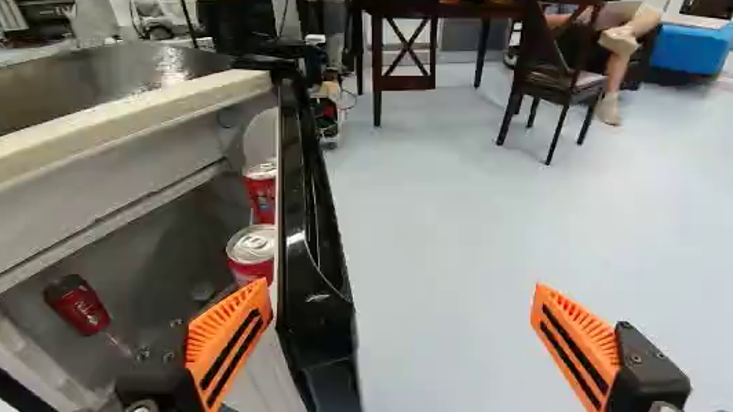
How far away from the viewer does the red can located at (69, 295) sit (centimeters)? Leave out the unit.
51.5

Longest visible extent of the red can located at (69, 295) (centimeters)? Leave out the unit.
11.0

